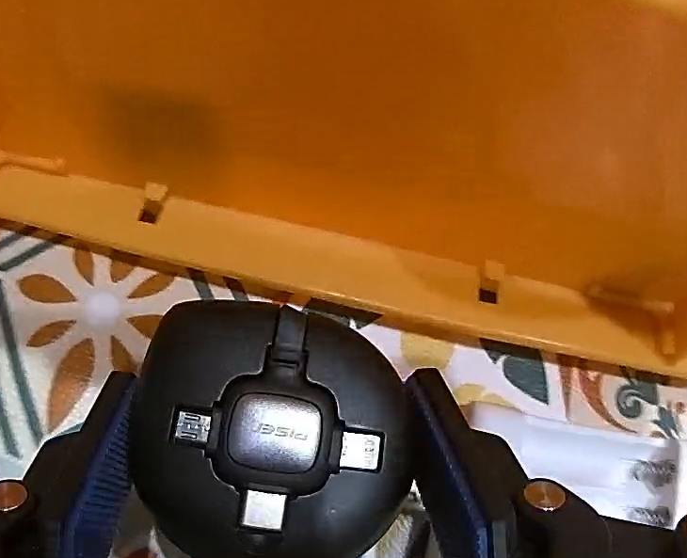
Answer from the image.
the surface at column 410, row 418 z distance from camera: 105 millimetres.
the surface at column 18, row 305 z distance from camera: 152 millimetres.
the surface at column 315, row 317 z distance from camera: 111 millimetres.
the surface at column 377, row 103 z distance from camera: 105 millimetres.
